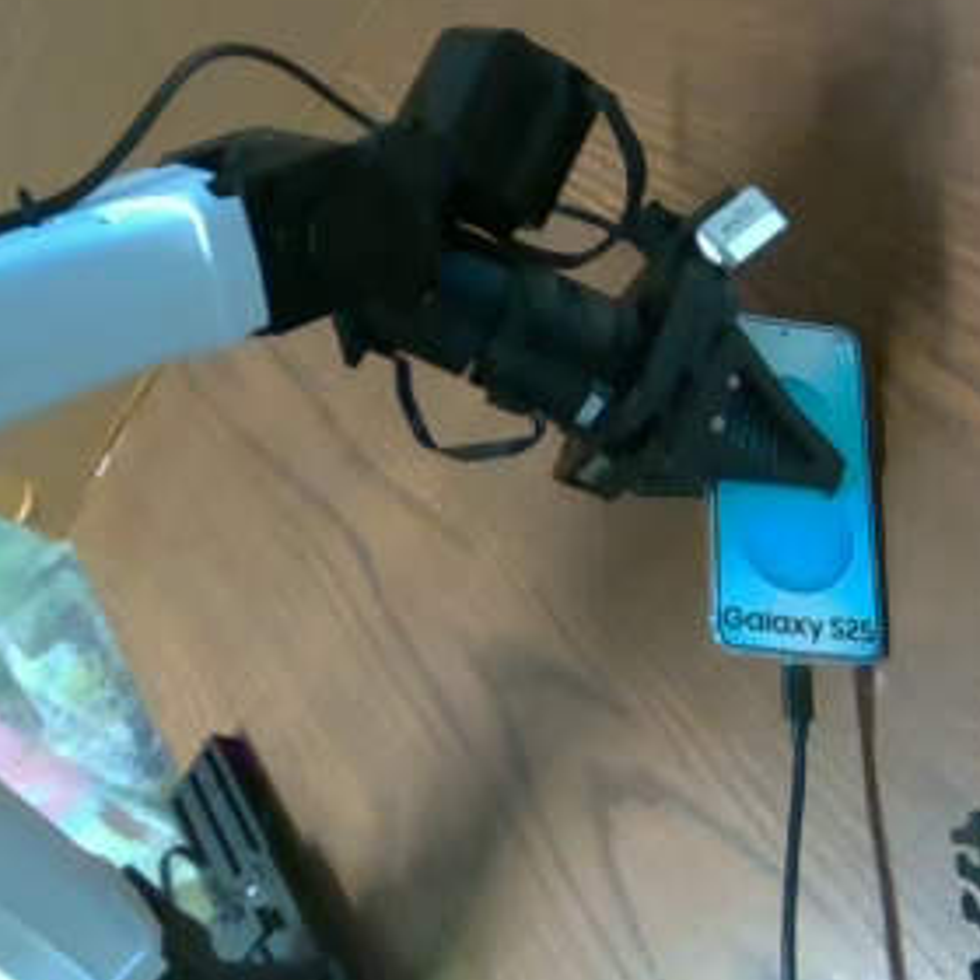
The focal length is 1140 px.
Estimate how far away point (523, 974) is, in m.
0.53
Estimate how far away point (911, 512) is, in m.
0.46
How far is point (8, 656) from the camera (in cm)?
108.2
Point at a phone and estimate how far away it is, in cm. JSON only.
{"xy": [792, 533], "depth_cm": 45.3}
